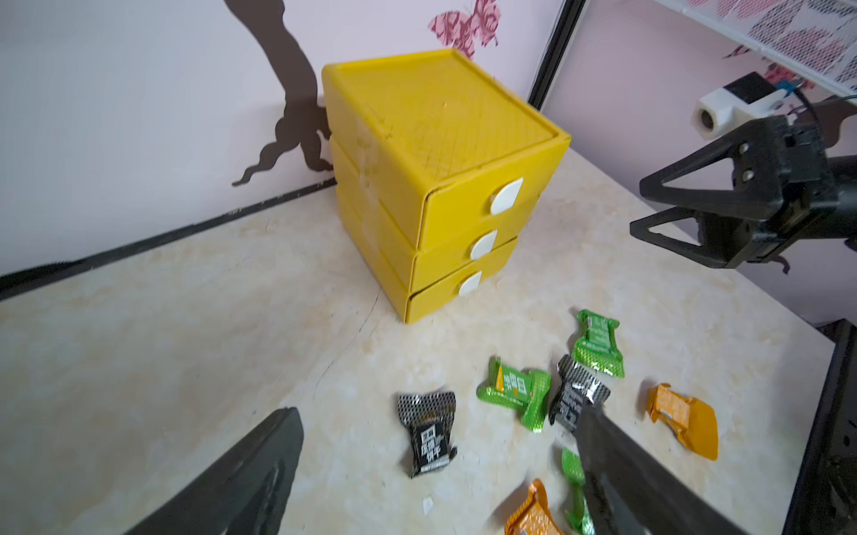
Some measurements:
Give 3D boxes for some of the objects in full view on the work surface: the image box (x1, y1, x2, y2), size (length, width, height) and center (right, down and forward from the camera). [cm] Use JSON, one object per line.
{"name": "black candy wrapper", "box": [398, 391, 457, 477], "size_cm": [7.0, 6.1, 2.2], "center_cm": [0.1, 16.5, 33.1]}
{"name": "green candy wrapper", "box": [477, 357, 551, 432], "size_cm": [8.2, 6.5, 2.0], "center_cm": [11.0, 13.7, 37.3]}
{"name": "orange candy wrapper", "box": [648, 383, 719, 461], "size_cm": [7.8, 6.2, 2.3], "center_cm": [31.4, 17.5, 38.1]}
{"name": "green candy wrapper", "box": [573, 309, 625, 378], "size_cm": [7.5, 6.9, 1.9], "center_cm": [23.7, 9.8, 42.4]}

